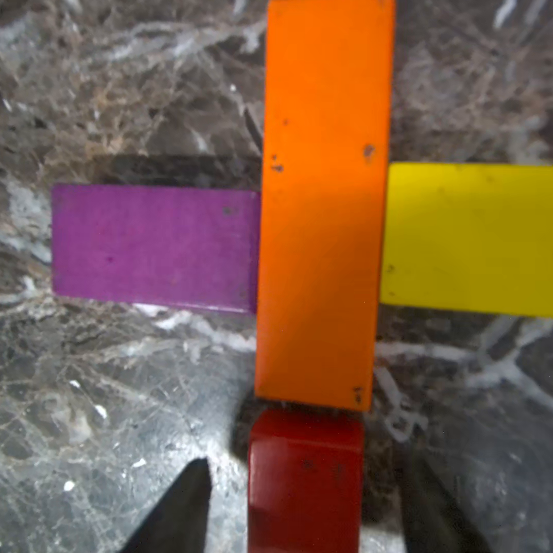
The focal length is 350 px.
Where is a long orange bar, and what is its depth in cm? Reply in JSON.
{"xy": [321, 196], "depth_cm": 8.0}
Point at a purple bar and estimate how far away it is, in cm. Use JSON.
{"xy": [153, 247], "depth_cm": 8.9}
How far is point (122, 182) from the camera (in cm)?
10.5
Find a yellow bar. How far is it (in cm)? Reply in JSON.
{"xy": [543, 244], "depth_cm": 7.3}
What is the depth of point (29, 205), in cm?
11.1
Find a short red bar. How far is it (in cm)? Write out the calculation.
Position in the image: (305, 496)
Opposite edges: (248, 493), (361, 496)
Apparent size = sqrt((361 - 248)^2 + (496 - 493)^2) = 113 px
Physical size ≈ 2.9 cm
Depth = focal length * physical size / apparent size = 350 * 2.9 / 113 = 9.0 cm
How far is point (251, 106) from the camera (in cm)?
9.6
